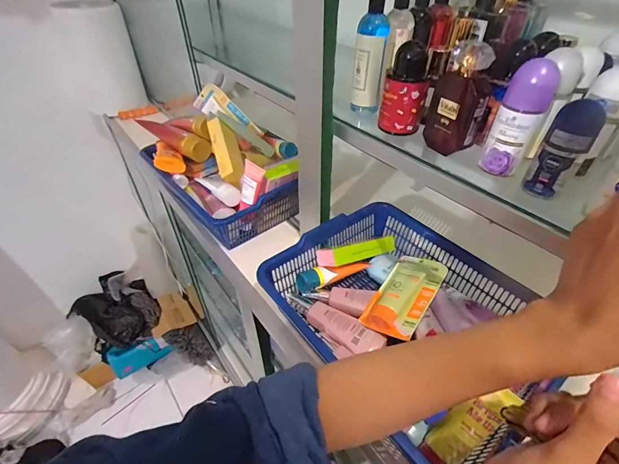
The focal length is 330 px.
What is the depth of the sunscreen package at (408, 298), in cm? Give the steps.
Endpoints: (426, 259), (383, 334)
Actual span: about 12.6 cm
Span in the image = sqrt((426 - 383)^2 + (334 - 259)^2) = 86 px
Depth = focal length * actual span / span in the image = 330 * 12.6 / 86 = 48.3 cm
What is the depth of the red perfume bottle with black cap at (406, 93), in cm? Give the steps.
Endpoints: (416, 40), (395, 135)
Actual span: about 11.7 cm
Span in the image = sqrt((416 - 395)^2 + (135 - 40)^2) = 97 px
Depth = focal length * actual span / span in the image = 330 * 11.7 / 97 = 39.8 cm
